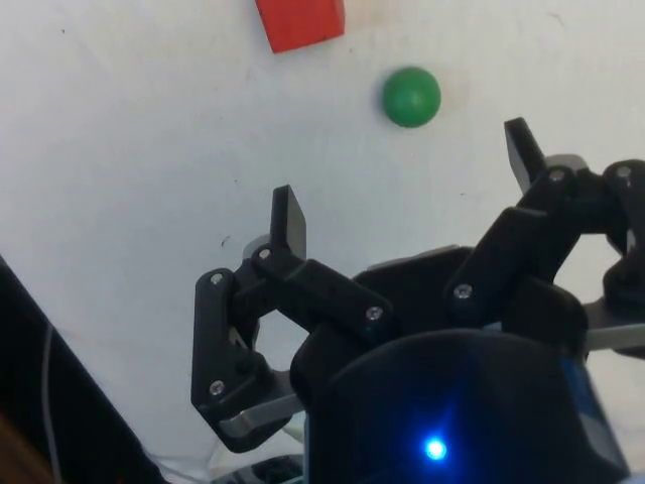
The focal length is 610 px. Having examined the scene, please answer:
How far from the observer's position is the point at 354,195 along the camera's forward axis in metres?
0.544

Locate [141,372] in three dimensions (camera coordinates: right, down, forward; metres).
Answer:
(-0.215, 0.141, 0.725)

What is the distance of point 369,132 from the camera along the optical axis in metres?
0.503

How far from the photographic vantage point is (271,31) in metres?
0.403

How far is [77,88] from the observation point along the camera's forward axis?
491 millimetres

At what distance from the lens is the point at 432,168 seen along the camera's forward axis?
1.716 feet

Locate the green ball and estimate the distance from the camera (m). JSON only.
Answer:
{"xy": [411, 97], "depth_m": 0.443}

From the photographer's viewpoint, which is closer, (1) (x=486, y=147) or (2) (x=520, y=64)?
(2) (x=520, y=64)

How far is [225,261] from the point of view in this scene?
60.4 centimetres

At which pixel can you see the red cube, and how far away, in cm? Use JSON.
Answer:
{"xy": [299, 22], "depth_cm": 39.8}

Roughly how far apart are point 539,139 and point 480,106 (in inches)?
2.35

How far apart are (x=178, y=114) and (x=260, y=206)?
0.108 m

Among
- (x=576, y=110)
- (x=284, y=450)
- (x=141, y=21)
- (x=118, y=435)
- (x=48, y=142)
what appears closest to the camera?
(x=141, y=21)

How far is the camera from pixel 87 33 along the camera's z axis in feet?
1.514

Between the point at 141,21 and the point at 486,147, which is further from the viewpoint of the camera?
the point at 486,147

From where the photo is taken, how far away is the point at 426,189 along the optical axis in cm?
53.7

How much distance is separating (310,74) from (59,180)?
0.817 ft

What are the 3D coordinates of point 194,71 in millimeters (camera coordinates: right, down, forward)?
(-101, -141, 476)

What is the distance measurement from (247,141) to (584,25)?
0.269 metres
